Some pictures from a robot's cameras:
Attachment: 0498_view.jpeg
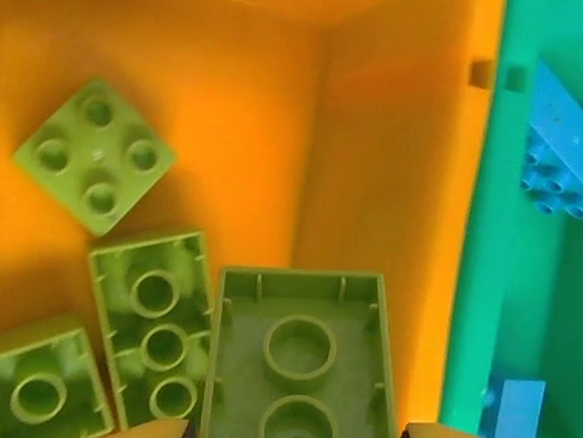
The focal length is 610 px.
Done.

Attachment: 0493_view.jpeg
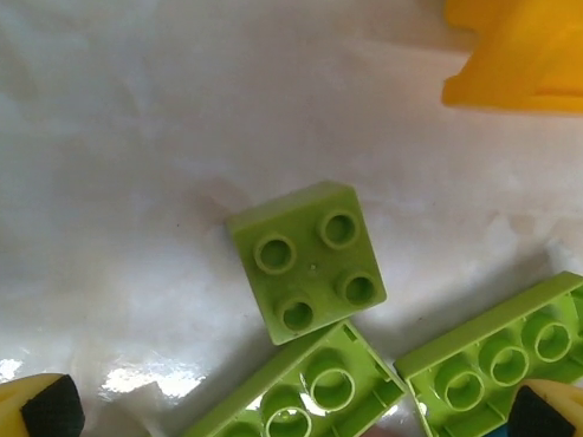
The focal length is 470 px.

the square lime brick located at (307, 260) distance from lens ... 112 millimetres.
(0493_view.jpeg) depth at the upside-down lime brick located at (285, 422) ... 131 millimetres.
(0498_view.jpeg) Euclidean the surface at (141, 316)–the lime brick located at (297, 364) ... 88 millimetres.
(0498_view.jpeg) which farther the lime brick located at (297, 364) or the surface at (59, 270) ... The surface at (59, 270).
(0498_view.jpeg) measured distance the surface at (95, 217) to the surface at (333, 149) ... 76 millimetres.
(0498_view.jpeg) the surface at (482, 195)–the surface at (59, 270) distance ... 121 millimetres.
